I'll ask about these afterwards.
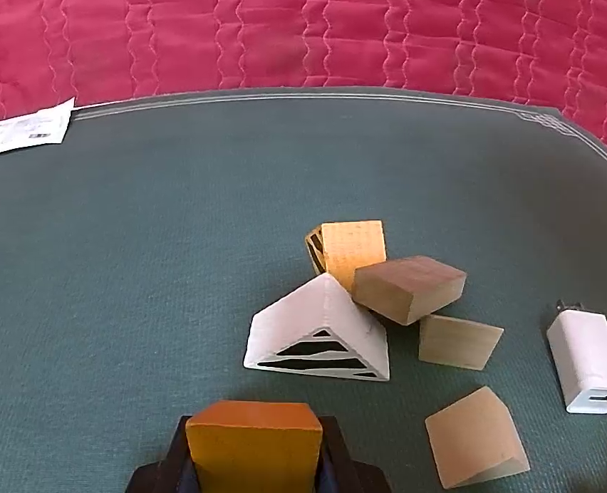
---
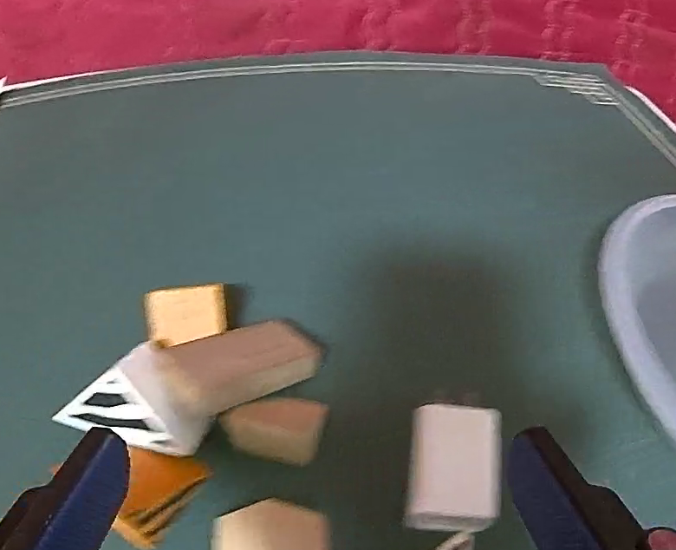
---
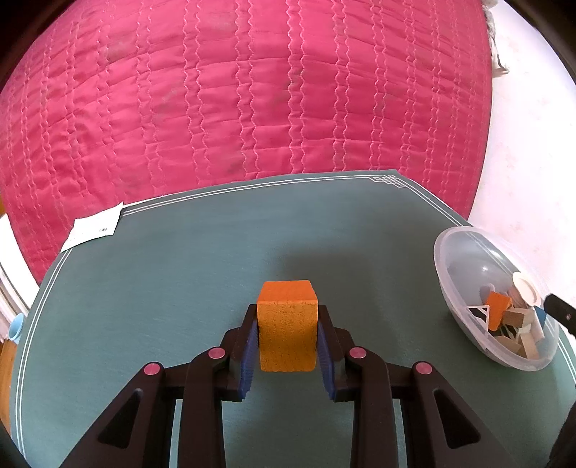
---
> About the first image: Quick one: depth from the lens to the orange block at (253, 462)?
9.1 centimetres
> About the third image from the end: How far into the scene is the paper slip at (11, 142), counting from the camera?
36.2 centimetres
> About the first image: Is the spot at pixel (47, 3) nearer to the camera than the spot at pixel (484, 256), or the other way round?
the spot at pixel (484, 256)
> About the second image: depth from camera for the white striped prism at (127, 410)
18.0 centimetres
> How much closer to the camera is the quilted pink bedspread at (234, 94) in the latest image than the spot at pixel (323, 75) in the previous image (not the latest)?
11.5 centimetres
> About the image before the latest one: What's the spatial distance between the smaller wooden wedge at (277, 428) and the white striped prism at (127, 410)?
5.6 centimetres
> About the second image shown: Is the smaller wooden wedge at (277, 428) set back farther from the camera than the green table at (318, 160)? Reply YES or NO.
NO
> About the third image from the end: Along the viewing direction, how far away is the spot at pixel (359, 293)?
17.5 centimetres
